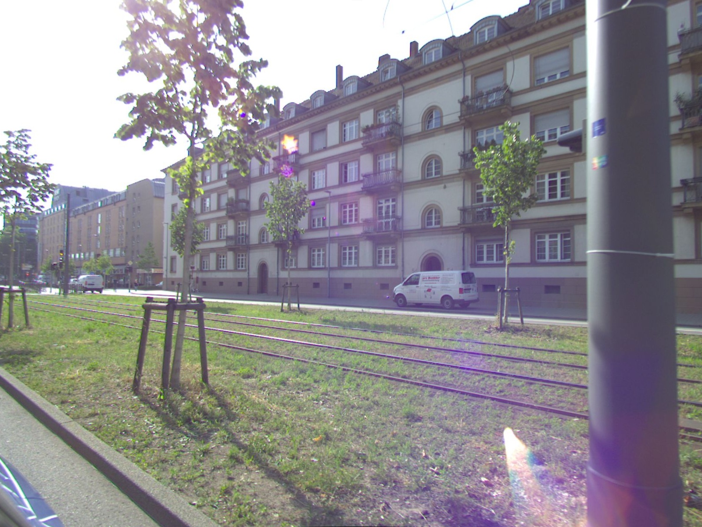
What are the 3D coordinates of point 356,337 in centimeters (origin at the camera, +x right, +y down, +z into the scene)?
(18, 216, 1306)

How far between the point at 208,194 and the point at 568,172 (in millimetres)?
37821

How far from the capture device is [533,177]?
40.9 feet

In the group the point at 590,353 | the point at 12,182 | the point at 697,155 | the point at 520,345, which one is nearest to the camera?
the point at 590,353

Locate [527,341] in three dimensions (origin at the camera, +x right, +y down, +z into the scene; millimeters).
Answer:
(4750, 2019, 11683)

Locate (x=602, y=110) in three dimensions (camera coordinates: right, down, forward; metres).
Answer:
(1.15, -0.68, 1.98)

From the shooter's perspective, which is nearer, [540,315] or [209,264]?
[540,315]

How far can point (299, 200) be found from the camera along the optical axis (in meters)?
19.4

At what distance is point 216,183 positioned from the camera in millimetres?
47635

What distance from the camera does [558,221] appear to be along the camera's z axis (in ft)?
74.1

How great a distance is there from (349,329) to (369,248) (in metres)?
16.5

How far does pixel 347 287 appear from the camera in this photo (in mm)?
33336

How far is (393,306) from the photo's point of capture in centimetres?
2475

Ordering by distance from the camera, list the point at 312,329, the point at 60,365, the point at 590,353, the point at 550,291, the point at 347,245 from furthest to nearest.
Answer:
the point at 347,245, the point at 550,291, the point at 312,329, the point at 590,353, the point at 60,365

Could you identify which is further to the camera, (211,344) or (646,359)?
(211,344)

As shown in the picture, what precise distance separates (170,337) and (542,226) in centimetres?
1897

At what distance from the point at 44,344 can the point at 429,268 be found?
21776 mm

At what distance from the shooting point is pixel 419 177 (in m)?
29.0

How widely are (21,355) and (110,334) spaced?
4570 millimetres

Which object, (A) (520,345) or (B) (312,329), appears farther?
(B) (312,329)

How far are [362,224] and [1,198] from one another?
23069 millimetres

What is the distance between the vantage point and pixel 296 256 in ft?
124

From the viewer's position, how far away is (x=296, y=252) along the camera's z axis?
3719cm
